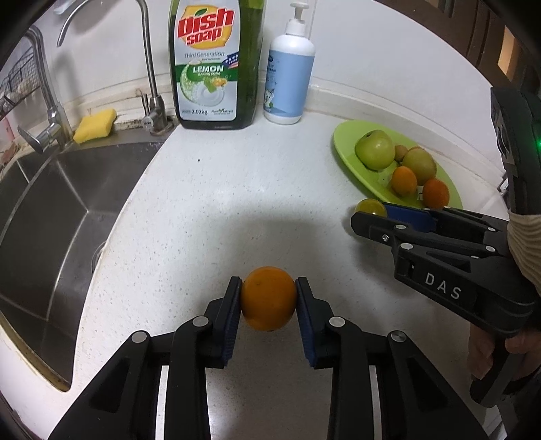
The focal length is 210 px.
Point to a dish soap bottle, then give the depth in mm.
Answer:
[216,64], 179 mm

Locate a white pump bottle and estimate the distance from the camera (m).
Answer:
(290, 78), 0.221 m

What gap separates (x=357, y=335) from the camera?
63 mm

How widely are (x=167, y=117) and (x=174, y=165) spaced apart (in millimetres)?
141

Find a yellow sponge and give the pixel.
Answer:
(94, 124)

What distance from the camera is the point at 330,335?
68 mm

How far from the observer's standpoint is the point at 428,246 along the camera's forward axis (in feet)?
0.292

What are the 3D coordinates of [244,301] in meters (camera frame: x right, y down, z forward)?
(-0.013, 0.041, 0.098)

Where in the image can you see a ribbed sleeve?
(524,250)

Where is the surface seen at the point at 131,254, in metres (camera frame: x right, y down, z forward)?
(-0.113, 0.026, 0.141)

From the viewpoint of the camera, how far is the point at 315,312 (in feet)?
0.267

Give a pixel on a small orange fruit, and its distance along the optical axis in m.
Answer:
(268, 298), 0.094 m

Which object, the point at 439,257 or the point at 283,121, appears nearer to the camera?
the point at 439,257

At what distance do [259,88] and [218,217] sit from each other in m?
0.235

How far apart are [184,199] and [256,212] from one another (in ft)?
0.225

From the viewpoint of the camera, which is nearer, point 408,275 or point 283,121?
point 408,275

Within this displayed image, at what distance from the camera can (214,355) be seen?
0.061m

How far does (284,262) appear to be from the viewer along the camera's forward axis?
0.506 ft

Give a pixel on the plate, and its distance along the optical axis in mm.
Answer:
(348, 142), 246 mm

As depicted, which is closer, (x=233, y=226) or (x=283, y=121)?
(x=233, y=226)

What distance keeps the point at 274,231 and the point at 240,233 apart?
0.091ft

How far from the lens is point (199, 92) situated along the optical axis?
0.206 metres

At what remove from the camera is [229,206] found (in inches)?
7.10
